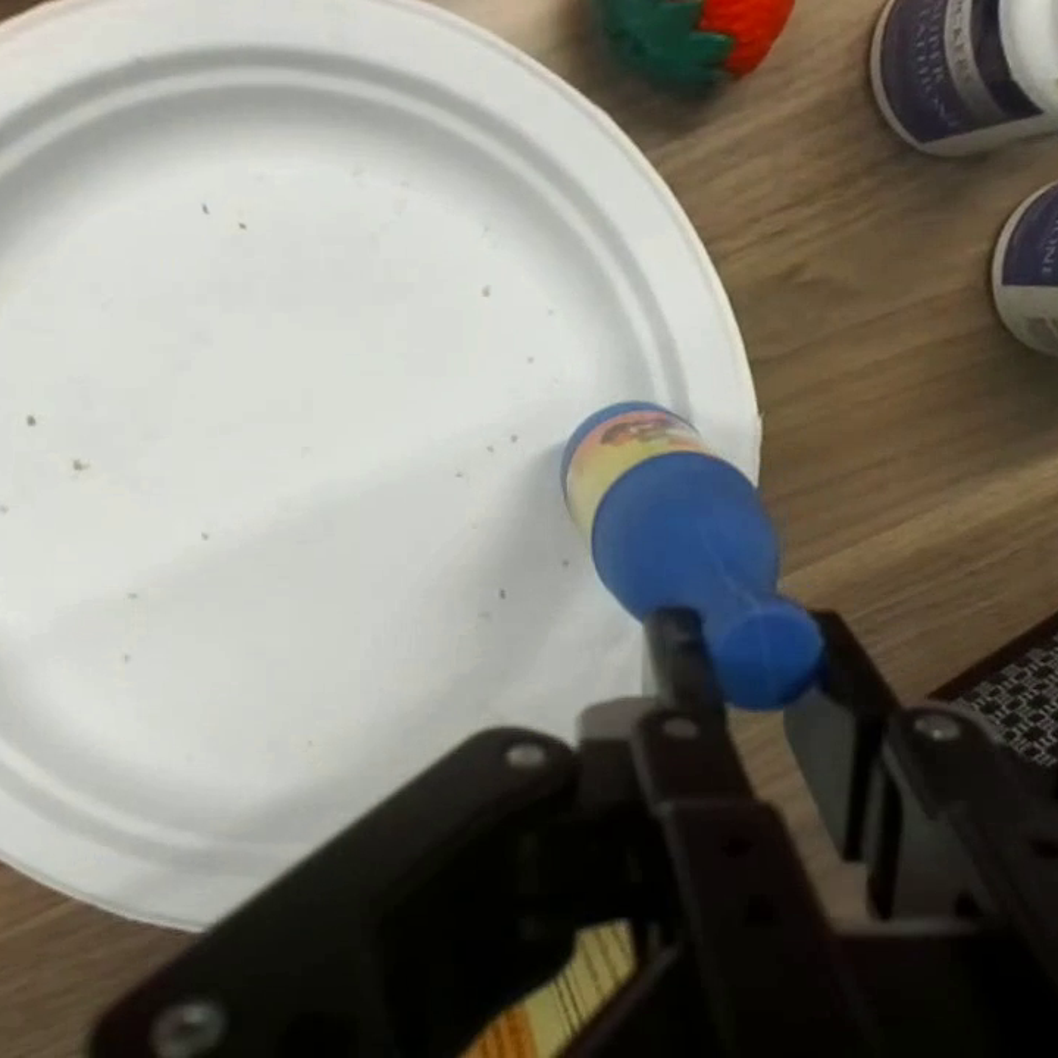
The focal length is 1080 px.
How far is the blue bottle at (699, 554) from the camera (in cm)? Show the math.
True size ≈ 3.0 cm
Endpoints: (613, 593), (770, 523)
Apparent size = √((770 - 613)² + (593 - 523)²) = 172 px
Distance = focal length × true size / apparent size = 1080 × 3.0 / 172 = 18.8 cm
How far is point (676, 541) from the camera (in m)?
0.176
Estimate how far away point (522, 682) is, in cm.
28.2
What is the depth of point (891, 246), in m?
0.278
